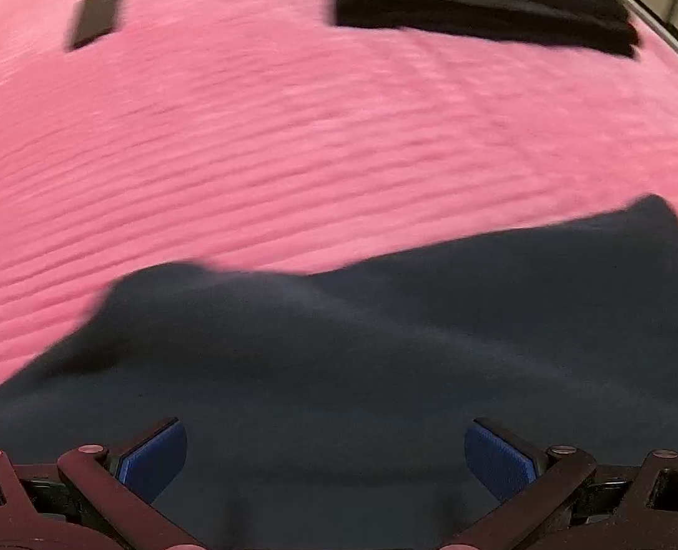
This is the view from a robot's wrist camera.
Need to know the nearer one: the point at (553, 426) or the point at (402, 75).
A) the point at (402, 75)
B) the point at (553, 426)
B)
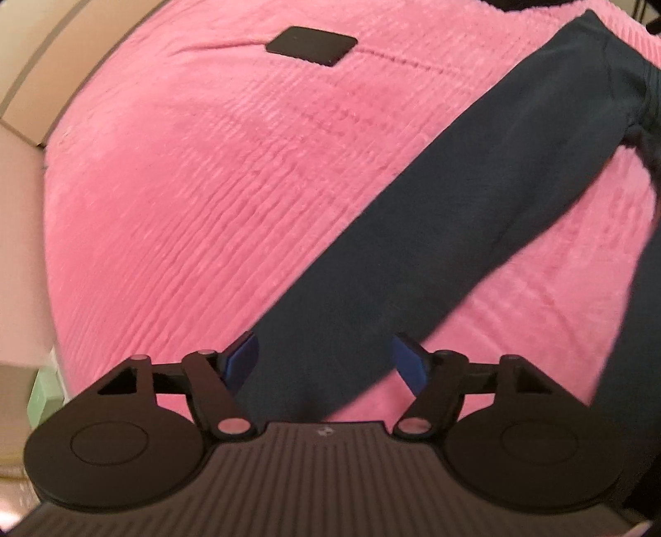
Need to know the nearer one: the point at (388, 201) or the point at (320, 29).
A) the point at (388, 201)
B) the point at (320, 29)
A)
